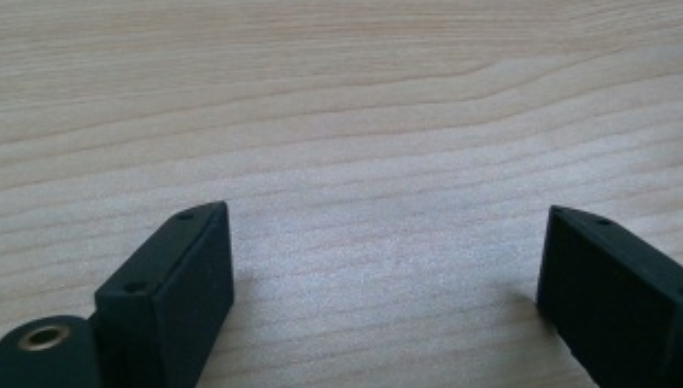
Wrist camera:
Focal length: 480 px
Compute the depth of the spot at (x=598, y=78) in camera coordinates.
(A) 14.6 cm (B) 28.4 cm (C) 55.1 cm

(A) 14.6 cm

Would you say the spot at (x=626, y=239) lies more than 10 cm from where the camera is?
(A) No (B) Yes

(A) No

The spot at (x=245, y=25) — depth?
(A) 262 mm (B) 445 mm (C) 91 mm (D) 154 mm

(D) 154 mm

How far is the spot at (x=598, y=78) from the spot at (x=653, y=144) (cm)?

2.6 cm.

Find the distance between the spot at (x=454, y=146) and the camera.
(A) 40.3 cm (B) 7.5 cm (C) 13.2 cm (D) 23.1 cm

(C) 13.2 cm

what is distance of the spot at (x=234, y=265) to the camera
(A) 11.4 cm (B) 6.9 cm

(A) 11.4 cm

